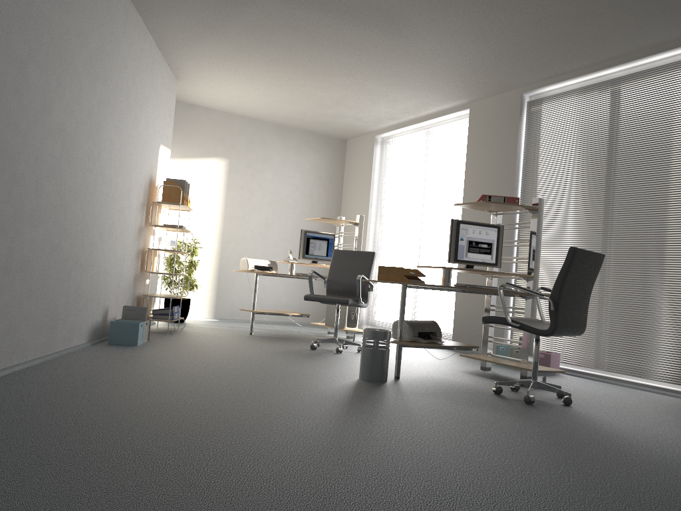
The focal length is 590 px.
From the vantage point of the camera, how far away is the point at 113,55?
4.83 m

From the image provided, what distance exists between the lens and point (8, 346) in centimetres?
345

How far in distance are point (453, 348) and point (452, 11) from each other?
275 cm

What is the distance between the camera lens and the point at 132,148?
5.62 meters

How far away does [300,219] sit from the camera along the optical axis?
9.11 metres

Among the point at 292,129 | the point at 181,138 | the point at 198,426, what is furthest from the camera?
the point at 292,129

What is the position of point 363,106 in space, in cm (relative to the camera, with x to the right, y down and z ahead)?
(30, -194, 764)

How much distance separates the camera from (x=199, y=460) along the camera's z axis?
2.15 meters

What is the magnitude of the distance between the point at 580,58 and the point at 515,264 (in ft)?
7.12

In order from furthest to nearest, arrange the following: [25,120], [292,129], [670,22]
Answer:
[292,129], [670,22], [25,120]

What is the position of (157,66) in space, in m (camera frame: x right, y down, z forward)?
(-1.95, -2.02, 6.29)

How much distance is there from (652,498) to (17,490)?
2.14 metres

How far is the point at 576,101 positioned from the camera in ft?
19.5

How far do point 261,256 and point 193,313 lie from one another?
1.29 metres

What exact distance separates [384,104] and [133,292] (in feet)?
12.5

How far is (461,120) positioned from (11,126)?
541 cm

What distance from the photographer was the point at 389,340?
429cm

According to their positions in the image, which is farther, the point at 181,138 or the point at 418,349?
the point at 181,138

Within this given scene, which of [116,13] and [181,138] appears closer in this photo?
[116,13]

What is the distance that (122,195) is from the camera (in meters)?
5.41

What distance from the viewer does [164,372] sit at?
12.8 feet

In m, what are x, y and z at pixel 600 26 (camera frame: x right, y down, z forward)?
(2.16, -1.90, 4.90)

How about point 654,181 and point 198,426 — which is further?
point 654,181
